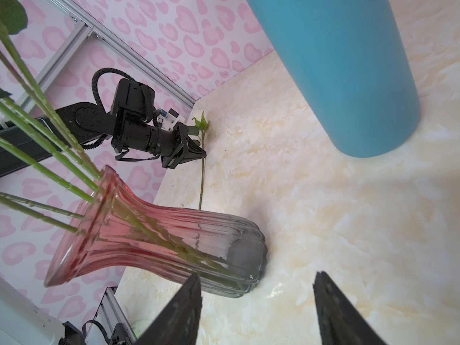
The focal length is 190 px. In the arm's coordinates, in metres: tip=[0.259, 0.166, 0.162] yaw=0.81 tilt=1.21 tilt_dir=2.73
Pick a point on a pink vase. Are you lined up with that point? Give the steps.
Pink vase: at (174, 242)
Spot straight below the gripper: (359, 298)
Gap right in the image ≈ -0.132 m
Gap up in the image ≈ 0.049 m
Image right, in the arm's axes = (cos(yaw), sin(yaw)) = (cos(0.81), sin(0.81)) = (0.689, 0.724)
Image up, in the arm's axes = (-sin(yaw), cos(yaw)) = (-0.724, 0.689)
Move = gap right × image right + gap up × image up = -0.132 × (0.689, 0.724) + 0.049 × (-0.724, 0.689) = (-0.126, -0.062) m
New position = tip + move = (0.259, 0.166) + (-0.126, -0.062) = (0.133, 0.104) m
Distance to move = √((-0.126)² + (-0.062)²) = 0.140 m
Lined up (within 0.02 m)? 0.140 ≥ 0.02, so no
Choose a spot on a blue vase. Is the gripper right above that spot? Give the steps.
Blue vase: at (335, 40)
Spot straight below the gripper: (359, 298)
Gap right in the image ≈ 0.072 m (measured in the arm's xy plane; from this camera angle, the point appears left of the landing spot)
Gap up in the image ≈ 0.135 m
Image right, in the arm's axes = (cos(yaw), sin(yaw)) = (cos(0.81), sin(0.81)) = (0.689, 0.724)
Image up, in the arm's axes = (-sin(yaw), cos(yaw)) = (-0.724, 0.689)
Move = gap right × image right + gap up × image up = 0.072 × (0.689, 0.724) + 0.135 × (-0.724, 0.689) = (-0.048, 0.145) m
New position = tip + move = (0.259, 0.166) + (-0.048, 0.145) = (0.211, 0.311) m
Distance to move = √((-0.048)² + 0.145²) = 0.153 m
Lined up (within 0.02 m)? 0.153 ≥ 0.02, so no
